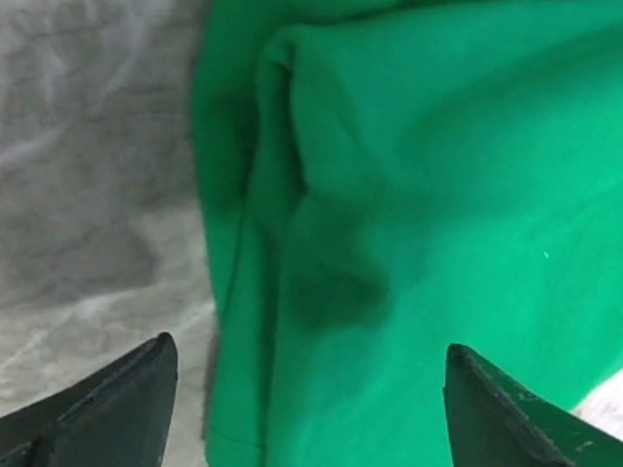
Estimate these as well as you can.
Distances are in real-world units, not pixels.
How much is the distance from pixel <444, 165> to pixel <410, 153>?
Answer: approx. 0.8 cm
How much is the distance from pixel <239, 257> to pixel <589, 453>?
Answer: approx. 9.9 cm
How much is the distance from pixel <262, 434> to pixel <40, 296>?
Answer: approx. 7.9 cm
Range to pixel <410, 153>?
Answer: approx. 13.0 cm
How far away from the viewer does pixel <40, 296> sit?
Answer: approx. 15.0 cm
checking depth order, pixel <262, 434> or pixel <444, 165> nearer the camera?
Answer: pixel <444, 165>
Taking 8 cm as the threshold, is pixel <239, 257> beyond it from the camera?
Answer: yep
